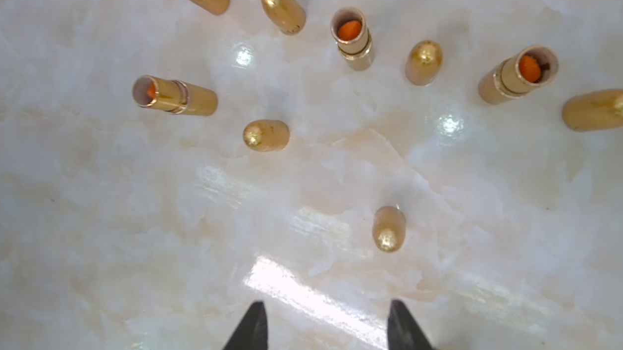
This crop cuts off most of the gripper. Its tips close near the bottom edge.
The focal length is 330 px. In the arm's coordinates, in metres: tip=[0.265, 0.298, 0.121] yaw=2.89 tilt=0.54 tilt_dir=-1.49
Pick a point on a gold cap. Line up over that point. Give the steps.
Gold cap: at (389, 229)
Spot straight below the gripper: (363, 234)
Error right in the picture ≈ 0.016 m
Error up in the picture ≈ 0.010 m
Picture right, in the arm's axes = (cos(yaw), sin(yaw)) = (cos(2.89), sin(2.89)) = (-0.969, 0.249)
Picture up, in the arm's axes = (-sin(yaw), cos(yaw)) = (-0.249, -0.969)
Move = error right × picture right + error up × picture up = 0.016 × (-0.969, 0.249) + 0.010 × (-0.249, -0.969) = (-0.018, -0.006) m
Target = tip + move = (0.265, 0.298) + (-0.018, -0.006) = (0.247, 0.292) m
Distance to move = √((-0.018)² + (-0.006)²) = 0.019 m
Lined up before the move (within 0.02 m)? 0.019 < 0.02, so yes
